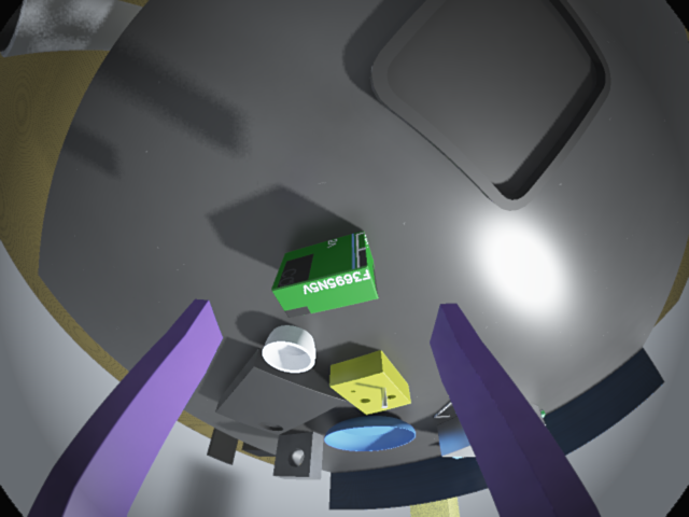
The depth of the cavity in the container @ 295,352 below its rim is 1.7 cm.
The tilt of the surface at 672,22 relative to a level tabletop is 0 degrees.
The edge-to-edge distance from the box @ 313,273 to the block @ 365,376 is 10.3 cm.
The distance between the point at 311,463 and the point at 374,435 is 11.9 cm.
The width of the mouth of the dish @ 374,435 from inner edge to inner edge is 14.0 cm.
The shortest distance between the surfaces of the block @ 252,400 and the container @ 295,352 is 1.1 cm.
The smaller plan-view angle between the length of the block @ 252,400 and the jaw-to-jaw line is 55 degrees.
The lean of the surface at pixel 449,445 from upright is 0 degrees.
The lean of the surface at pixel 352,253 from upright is 0 degrees.
